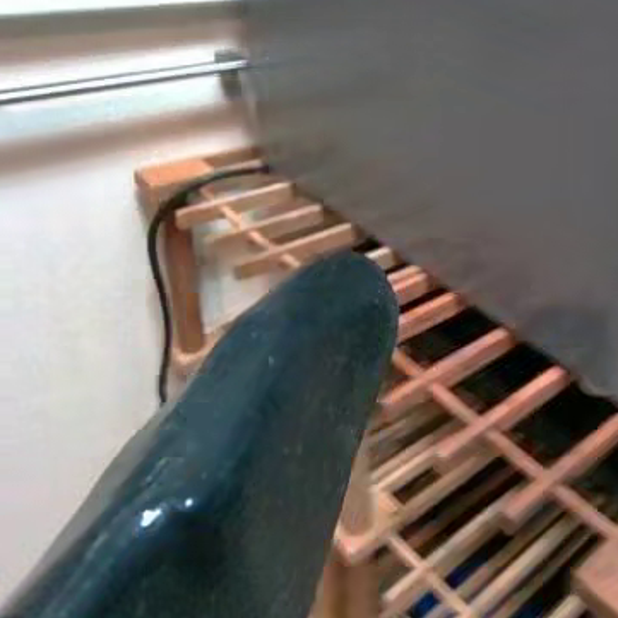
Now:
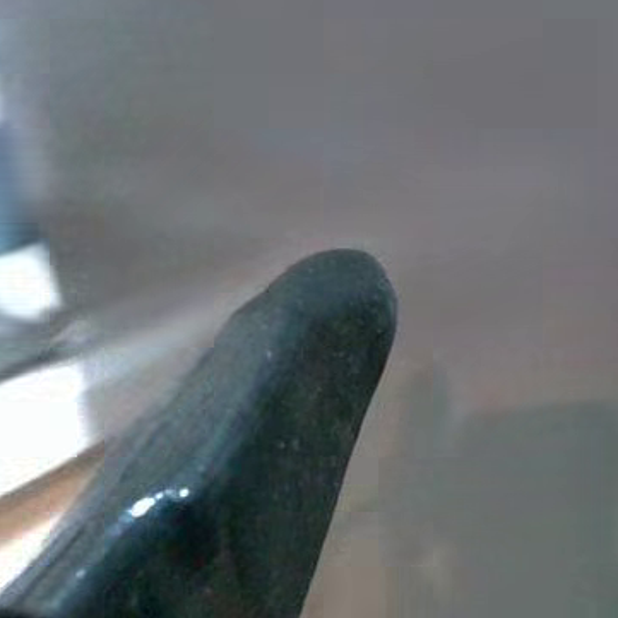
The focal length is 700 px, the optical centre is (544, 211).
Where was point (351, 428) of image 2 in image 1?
on the gripper
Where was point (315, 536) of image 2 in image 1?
on the gripper
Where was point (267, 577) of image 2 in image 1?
on the gripper
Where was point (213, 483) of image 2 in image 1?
on the gripper
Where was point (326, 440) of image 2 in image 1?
on the gripper
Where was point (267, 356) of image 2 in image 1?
on the gripper
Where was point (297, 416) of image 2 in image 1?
on the gripper
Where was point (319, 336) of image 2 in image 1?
on the gripper
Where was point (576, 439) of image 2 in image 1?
out of view
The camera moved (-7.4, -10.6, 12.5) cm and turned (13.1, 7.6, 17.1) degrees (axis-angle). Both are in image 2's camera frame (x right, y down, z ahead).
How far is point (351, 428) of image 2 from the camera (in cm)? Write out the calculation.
Match in image 1: it moves with the camera, so can't triangulate
Depth ≈ 8.7 cm
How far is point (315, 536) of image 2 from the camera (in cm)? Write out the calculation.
Match in image 1: it moves with the camera, so can't triangulate
Depth ≈ 7.6 cm
